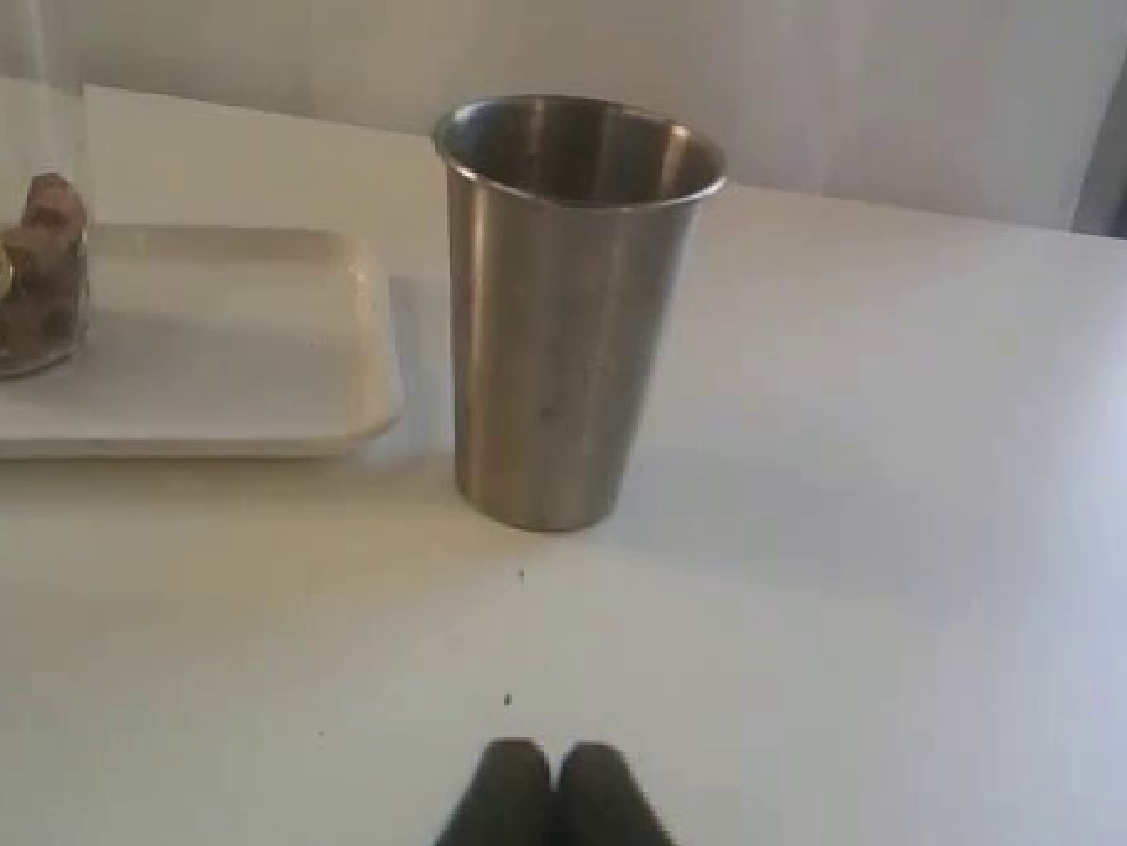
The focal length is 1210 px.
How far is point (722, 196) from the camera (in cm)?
68.7
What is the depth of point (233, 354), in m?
0.483
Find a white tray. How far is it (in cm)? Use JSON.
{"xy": [238, 345], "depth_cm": 49.0}
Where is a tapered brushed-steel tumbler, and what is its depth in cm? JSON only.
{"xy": [540, 149], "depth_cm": 39.7}
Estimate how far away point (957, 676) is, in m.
0.377
